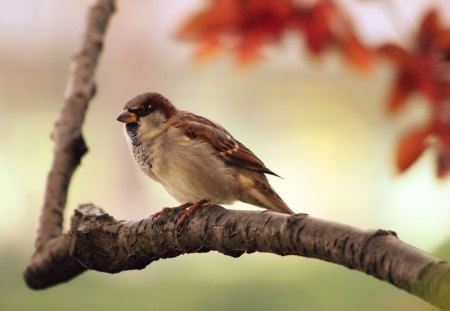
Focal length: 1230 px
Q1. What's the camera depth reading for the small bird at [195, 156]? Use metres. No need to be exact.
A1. 0.84

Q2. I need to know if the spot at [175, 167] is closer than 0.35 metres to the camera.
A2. No

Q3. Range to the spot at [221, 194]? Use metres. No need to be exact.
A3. 0.84

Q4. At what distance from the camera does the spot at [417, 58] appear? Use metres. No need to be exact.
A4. 0.83

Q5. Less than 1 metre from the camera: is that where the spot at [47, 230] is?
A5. Yes

